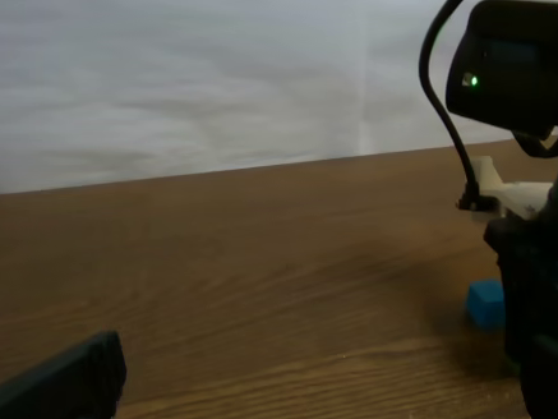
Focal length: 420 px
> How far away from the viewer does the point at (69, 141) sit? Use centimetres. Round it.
59 cm.
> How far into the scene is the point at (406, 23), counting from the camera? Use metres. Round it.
0.59 m.
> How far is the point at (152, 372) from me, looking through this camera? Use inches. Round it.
13 in.
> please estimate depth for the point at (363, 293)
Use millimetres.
385 mm.
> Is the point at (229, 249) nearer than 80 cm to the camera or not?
Yep.
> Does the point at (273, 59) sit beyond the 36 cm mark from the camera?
Yep.
